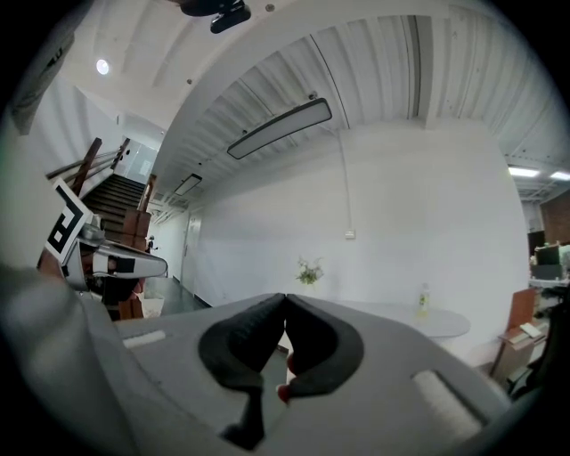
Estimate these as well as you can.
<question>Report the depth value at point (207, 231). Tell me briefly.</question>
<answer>Point (207, 231) lies at roughly 2.49 meters from the camera.</answer>
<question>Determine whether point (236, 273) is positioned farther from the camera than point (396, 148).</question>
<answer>Yes.</answer>
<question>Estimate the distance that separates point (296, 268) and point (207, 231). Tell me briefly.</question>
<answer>The estimated distance from point (207, 231) to point (296, 268) is 2.07 meters.</answer>
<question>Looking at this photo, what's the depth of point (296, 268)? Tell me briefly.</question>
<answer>The distance from the camera to point (296, 268) is 1.33 meters.</answer>
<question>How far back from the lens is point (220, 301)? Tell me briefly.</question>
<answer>Relative to the camera, point (220, 301) sits at a depth of 1.89 meters.</answer>
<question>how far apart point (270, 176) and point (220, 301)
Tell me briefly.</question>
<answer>Taking depth into account, point (270, 176) and point (220, 301) are 2.07 meters apart.</answer>
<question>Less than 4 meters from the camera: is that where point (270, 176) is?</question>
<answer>Yes.</answer>
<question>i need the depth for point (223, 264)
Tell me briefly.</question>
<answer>The distance between the lens and point (223, 264) is 2.00 meters.</answer>
